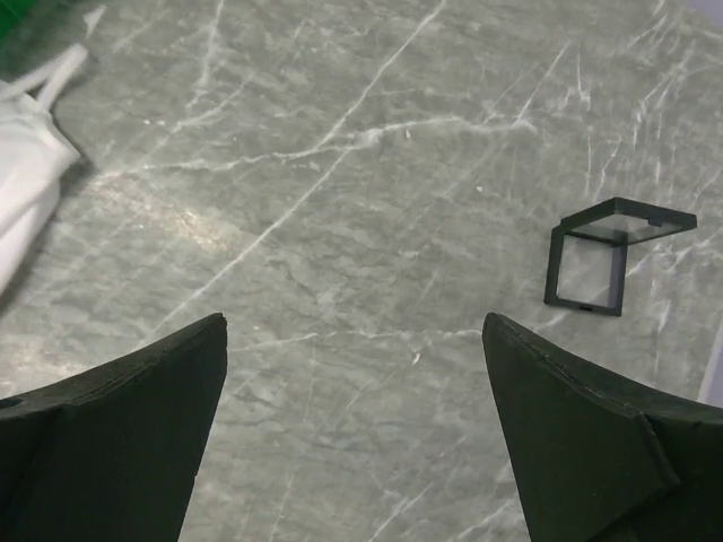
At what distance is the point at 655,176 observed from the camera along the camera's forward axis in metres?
0.413

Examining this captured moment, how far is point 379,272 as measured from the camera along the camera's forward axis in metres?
0.360

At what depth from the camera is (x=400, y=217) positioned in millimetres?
367

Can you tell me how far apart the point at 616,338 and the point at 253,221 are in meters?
0.327

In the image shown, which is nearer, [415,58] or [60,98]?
[60,98]

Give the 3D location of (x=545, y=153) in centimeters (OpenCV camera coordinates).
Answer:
(15.6, -10.3, 39.6)

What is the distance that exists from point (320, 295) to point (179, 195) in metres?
0.132

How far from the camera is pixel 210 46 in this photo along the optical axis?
35.4 cm

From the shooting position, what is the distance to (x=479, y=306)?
372 mm

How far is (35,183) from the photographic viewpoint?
1.034ft

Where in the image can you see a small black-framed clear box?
(598, 259)

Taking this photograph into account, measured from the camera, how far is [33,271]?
0.316 metres

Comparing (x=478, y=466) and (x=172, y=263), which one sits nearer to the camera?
(x=172, y=263)

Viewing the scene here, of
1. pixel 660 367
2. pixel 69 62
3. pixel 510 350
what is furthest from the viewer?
pixel 660 367

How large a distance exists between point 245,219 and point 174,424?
25.3 cm

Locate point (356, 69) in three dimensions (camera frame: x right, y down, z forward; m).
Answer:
(-0.012, -0.168, 0.373)

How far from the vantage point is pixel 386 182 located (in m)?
0.368

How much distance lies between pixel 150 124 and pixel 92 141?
44mm
